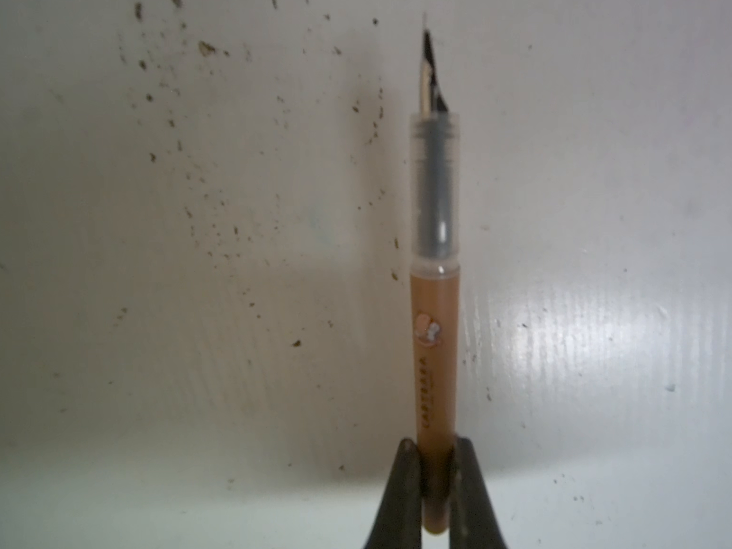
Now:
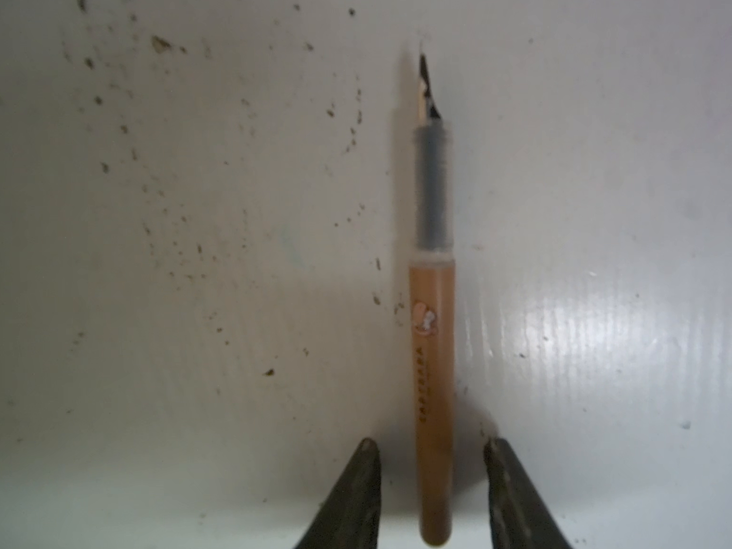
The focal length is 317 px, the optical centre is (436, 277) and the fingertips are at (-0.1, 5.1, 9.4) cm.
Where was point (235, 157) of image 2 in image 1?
[270, 147]
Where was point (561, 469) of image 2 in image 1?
[559, 429]
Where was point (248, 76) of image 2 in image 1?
[283, 77]
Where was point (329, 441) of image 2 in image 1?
[350, 407]
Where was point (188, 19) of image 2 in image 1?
[231, 25]
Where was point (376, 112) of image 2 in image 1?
[396, 109]
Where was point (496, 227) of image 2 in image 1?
[500, 210]
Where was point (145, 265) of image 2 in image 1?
[186, 246]
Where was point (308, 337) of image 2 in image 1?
[332, 310]
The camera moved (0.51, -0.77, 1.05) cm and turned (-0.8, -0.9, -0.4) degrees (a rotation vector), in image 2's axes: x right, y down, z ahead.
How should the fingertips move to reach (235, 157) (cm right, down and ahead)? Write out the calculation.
Same point in image 1: (270, 147)
Lens distortion: small
With the camera's turn undone = (270, 147) rotated by (0.8, 0.9, 0.4) degrees = (276, 142)
Disparity in x = 276 − 235 = 41 px
Pixels from centre = 276 − 436 = -160 px
Depth = (focal length × move right − pixels from centre × move ahead) / disparity = (317 × 0.51 − (-160) × 1.05) / 41 = (161.67 − (-168)) / 41 = 329.67 / 41 = 8.0 cm
Right of the camera ≈ -5.1 cm
Down from the camera ≈ -2.8 cm
Offset = (right, down, depth) − fingertips = (-5.1, -2.8, 8.0) − (-0.1, 5.1, 9.4) = (-5.0, -7.9, -1.4) cm
Is that point where the fingertips would close? no
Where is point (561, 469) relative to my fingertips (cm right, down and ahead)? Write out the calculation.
Same point in image 1: (559, 429)
Lens distortion: small
With the camera's turn undone = (559, 429) rotated by (0.8, 0.9, 0.4) degrees = (563, 425)
Disparity in y = 425 − 469 = -44 px
Pixels from centre = 425 − 277 = 148 px
Depth = (focal length × move down − pixels from centre × move ahead) / disparity = (317 × (-0.77) − 148 × 1.05) / (-44) = (-244.09 − 155.4) / (-44) = -399.49 / (-44) = 9.1 cm
Right of the camera ≈ 3.6 cm
Down from the camera ≈ 5.2 cm
Offset = (right, down, depth) − fingertips = (3.6, 5.2, 9.1) − (-0.1, 5.1, 9.4) = (3.7, 0.1, -0.3) cm
Is that point where the fingertips would close? maybe
